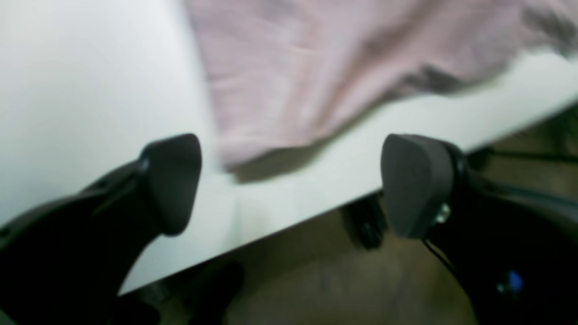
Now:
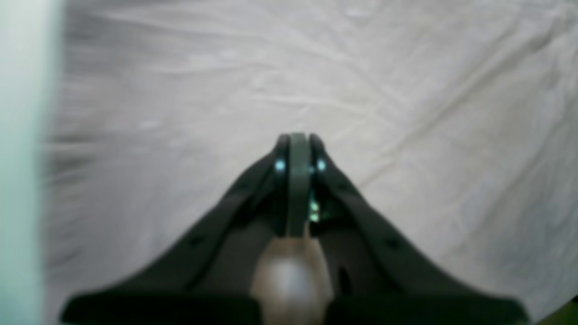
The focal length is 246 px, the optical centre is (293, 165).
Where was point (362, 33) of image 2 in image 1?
out of view
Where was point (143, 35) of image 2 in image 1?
out of view
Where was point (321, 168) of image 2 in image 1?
on the gripper
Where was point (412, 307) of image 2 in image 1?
on the gripper
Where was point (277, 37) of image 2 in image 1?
out of view
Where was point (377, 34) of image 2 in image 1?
out of view
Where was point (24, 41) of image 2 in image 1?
out of view
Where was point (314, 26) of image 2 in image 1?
out of view
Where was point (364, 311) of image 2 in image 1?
on the gripper
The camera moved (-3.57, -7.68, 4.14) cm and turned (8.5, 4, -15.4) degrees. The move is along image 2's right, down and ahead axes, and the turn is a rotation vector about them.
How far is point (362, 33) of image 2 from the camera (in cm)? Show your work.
Same point in image 1: out of view, so can't triangulate
Estimated depth ≈ 16.5 cm
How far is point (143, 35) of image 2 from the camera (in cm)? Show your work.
Same point in image 1: out of view, so can't triangulate
Estimated depth ≈ 14.3 cm
